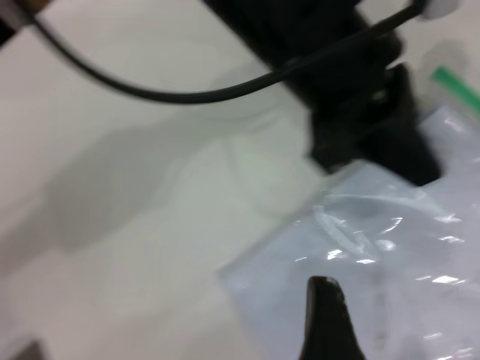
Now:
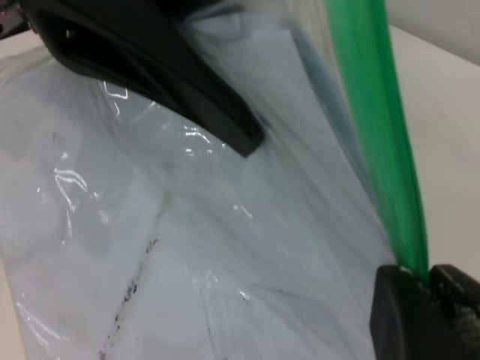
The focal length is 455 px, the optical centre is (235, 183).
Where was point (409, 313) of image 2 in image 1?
on the gripper
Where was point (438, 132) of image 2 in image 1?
out of view
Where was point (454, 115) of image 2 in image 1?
out of view
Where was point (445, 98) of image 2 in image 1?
out of view
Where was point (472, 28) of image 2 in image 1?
out of view
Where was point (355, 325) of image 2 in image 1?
out of view
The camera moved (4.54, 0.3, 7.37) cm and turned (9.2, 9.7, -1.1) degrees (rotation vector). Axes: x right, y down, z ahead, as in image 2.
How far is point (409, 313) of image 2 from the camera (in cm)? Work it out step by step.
Same point in image 1: it moves with the camera, so can't triangulate
Depth by eye ≈ 10.5 cm
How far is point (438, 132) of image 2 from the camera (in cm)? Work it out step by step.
Same point in image 1: out of view, so can't triangulate
Depth by eye ≈ 29.2 cm
